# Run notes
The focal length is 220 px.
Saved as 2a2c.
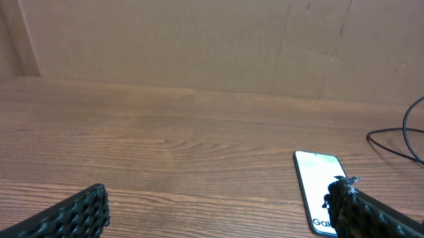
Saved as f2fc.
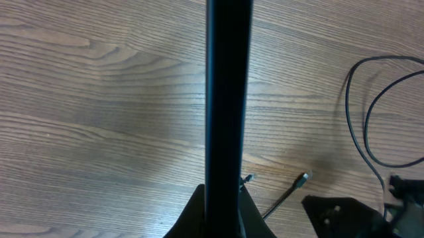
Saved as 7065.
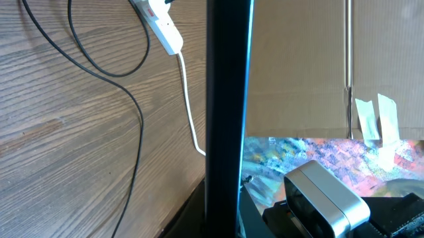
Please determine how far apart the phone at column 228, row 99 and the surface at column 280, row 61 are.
0.899 m

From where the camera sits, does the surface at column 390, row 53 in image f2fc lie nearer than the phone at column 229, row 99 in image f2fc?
No

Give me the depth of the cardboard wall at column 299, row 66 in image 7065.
0.858 m

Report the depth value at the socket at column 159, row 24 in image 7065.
0.521 m

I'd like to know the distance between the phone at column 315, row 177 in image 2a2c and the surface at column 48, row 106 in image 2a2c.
0.564 m

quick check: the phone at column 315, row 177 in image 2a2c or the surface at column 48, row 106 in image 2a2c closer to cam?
The phone at column 315, row 177 in image 2a2c

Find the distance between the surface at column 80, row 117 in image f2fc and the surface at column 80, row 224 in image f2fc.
0.168 m

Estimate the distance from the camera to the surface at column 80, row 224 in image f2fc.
0.329 m

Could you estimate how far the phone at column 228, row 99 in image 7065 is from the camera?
0.055 m

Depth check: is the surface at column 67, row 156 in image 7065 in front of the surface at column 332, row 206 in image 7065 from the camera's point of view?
No

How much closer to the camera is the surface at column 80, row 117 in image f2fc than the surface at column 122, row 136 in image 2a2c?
0.090 m

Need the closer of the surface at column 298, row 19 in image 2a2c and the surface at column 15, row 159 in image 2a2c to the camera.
The surface at column 15, row 159 in image 2a2c

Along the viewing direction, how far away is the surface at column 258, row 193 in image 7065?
1.234 m

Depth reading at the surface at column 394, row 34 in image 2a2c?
0.544 m

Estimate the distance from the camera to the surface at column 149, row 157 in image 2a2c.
0.358 m

